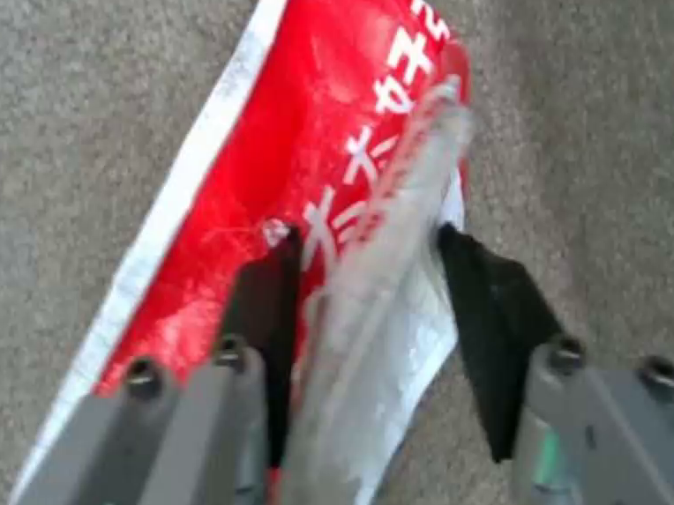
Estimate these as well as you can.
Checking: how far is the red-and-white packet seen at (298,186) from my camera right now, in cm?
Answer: Approximately 13.9 centimetres
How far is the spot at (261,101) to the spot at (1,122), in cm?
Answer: Approximately 7.6 centimetres
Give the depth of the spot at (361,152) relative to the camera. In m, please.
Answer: Approximately 0.136 metres
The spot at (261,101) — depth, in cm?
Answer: Approximately 13.7 centimetres
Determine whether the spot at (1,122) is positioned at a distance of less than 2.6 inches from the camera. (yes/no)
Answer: No
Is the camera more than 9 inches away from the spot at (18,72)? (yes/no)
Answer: No
